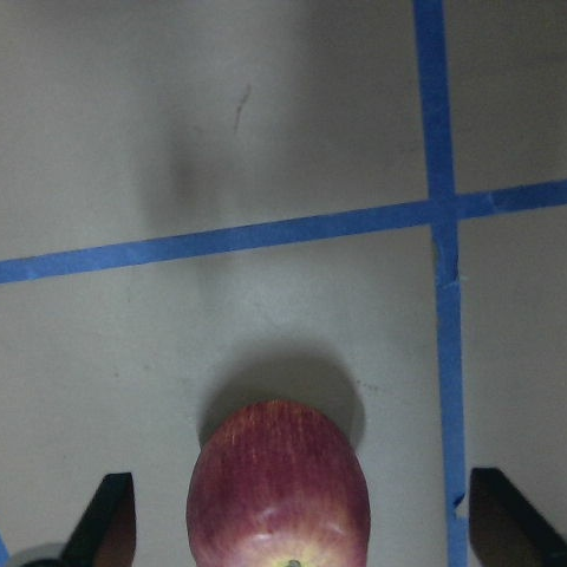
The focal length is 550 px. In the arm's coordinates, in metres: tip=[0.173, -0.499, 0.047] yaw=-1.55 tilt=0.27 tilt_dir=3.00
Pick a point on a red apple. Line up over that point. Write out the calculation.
Red apple: pixel (278, 499)
Spot straight below the gripper: (295, 379)
Gap right in the image: about -0.006 m
Gap up in the image: about -0.013 m
Image right, in the arm's axes = (cos(yaw), sin(yaw)) = (cos(-1.55), sin(-1.55)) = (0.021, -1.000)
Image up, in the arm's axes = (-sin(yaw), cos(yaw)) = (1.000, 0.021)
Move = gap right * image right + gap up * image up = -0.006 * (0.021, -1.000) + (-0.013) * (1.000, 0.021) = (-0.013, 0.006) m
Target = tip + move = (0.173, -0.499) + (-0.013, 0.006) = (0.160, -0.493) m
Distance to move = sqrt((-0.013)^2 + 0.006^2) = 0.014 m
Lined up before the move (within 0.02 m)? 0.014 < 0.02, so yes
